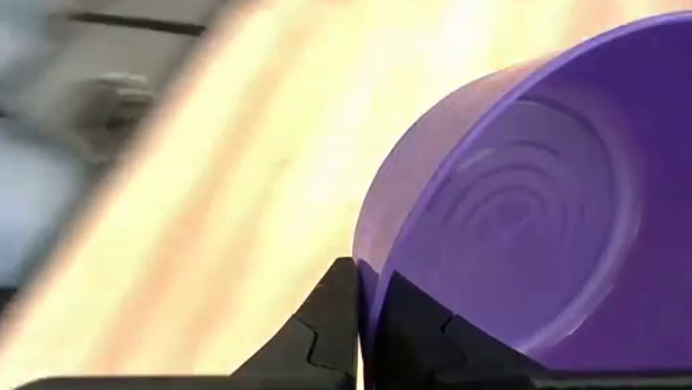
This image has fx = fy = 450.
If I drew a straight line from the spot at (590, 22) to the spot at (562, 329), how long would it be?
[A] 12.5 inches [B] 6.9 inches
[A]
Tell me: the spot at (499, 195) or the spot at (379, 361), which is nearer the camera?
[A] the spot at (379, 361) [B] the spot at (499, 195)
[A]
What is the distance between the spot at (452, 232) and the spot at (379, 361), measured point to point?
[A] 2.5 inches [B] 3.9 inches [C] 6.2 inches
[A]
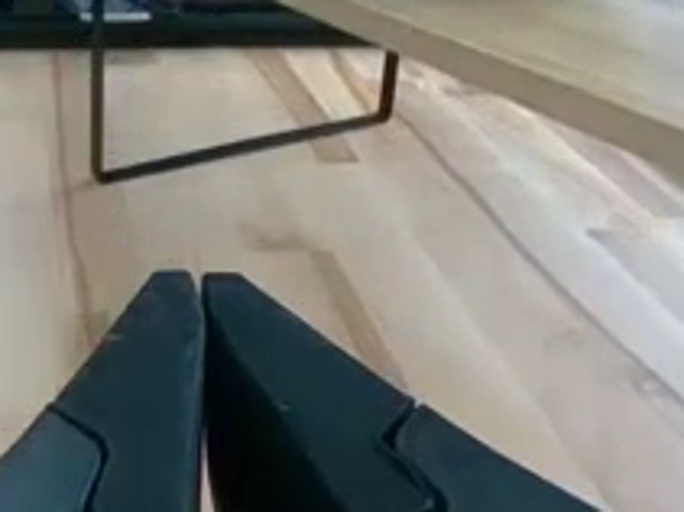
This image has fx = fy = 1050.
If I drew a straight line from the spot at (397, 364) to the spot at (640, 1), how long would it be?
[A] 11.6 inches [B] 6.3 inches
[B]
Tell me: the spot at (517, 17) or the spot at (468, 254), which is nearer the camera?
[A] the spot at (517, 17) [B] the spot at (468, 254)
[A]
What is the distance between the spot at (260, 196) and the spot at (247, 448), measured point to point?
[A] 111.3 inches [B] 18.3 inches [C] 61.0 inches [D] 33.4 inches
[B]
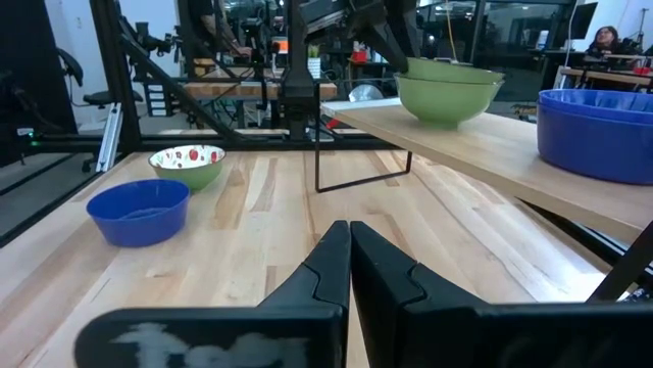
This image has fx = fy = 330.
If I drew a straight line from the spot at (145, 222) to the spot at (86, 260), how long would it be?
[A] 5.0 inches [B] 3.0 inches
[B]
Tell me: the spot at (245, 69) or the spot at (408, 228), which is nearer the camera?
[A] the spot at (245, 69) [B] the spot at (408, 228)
[B]
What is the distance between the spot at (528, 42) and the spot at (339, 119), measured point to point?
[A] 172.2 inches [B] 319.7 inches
[A]
